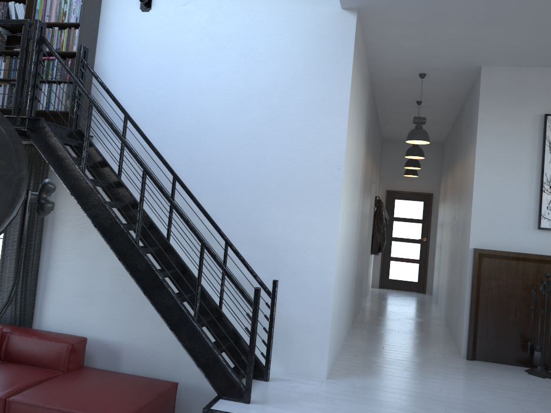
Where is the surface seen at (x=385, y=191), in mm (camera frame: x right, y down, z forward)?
(2468, -333, 11691)

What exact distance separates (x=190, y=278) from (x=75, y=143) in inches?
64.0

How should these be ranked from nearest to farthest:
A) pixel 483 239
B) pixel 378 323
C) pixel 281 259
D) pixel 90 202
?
pixel 90 202 → pixel 281 259 → pixel 483 239 → pixel 378 323

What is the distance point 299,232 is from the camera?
468cm

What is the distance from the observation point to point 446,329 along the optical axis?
7400 millimetres

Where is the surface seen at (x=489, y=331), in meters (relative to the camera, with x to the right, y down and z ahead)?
(2.35, 1.36, 5.74)

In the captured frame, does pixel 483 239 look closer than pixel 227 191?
No

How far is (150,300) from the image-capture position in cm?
405

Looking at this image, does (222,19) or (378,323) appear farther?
(378,323)

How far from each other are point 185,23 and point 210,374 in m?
3.25

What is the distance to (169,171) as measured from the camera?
467 cm

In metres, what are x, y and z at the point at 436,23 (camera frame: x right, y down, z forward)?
(1.51, -1.72, 4.79)

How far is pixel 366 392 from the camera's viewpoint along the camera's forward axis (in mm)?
4331

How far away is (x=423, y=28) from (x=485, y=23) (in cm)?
56

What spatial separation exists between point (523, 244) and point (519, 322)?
851mm

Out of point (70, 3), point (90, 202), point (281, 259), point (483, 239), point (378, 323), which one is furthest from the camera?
point (378, 323)

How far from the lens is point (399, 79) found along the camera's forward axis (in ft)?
22.1

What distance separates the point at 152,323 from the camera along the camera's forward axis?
4.97m

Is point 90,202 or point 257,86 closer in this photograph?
point 90,202

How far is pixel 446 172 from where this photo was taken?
390 inches

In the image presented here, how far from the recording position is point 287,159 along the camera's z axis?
4.73 meters

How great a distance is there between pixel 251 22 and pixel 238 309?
269cm

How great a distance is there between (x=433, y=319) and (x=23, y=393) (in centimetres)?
594
